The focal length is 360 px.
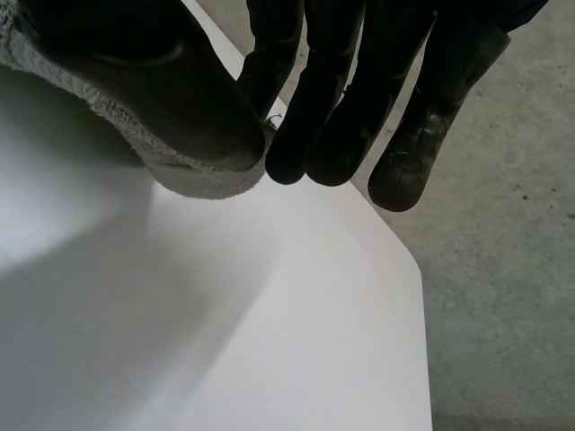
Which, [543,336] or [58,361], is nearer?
[58,361]

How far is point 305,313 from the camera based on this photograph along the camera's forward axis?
0.29 m

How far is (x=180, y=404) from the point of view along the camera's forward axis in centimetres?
17.7

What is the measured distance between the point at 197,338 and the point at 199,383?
0.03 metres

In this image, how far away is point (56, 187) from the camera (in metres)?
0.19

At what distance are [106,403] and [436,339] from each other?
2.333 feet

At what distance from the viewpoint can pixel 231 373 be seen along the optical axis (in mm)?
209

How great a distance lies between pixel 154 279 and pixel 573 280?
2.278 feet

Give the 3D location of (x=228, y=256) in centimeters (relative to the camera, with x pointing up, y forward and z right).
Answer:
(-3.2, 26.3, -4.1)

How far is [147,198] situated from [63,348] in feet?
0.35

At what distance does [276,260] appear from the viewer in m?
0.30

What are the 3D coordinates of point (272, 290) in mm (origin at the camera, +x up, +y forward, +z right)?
(-61, 278, -9)

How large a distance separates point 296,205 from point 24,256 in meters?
0.27

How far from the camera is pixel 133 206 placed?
222mm

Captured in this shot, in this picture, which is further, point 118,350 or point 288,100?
point 288,100

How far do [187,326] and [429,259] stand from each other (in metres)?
0.57

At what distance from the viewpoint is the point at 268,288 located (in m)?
0.28

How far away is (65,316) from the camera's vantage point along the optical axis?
0.16 m

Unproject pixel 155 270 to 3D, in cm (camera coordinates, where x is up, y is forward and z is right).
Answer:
(-3.4, 20.9, -7.6)

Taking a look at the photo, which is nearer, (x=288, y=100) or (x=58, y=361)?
(x=58, y=361)

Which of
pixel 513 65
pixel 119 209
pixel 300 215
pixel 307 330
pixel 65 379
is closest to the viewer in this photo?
pixel 65 379

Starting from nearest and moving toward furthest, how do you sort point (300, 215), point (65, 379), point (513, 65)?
1. point (65, 379)
2. point (300, 215)
3. point (513, 65)

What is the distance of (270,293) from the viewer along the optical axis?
0.28 meters
